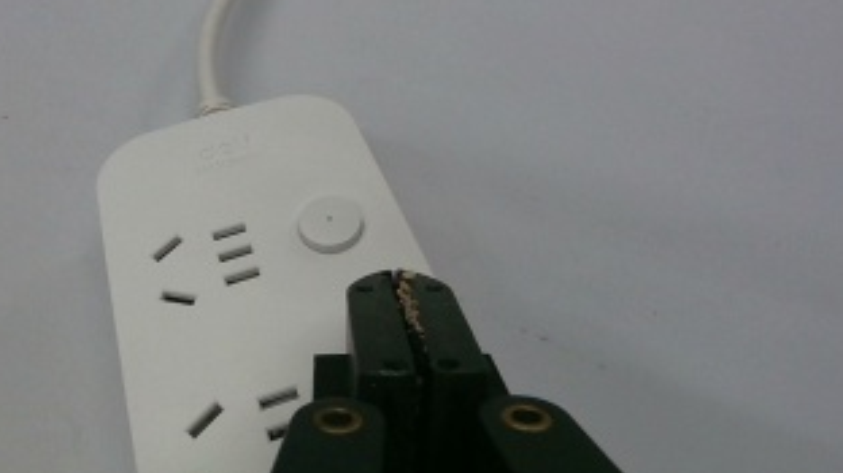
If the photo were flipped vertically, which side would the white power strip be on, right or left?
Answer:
left
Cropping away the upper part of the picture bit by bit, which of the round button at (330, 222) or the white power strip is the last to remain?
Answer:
the white power strip
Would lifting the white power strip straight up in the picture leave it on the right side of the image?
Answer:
no
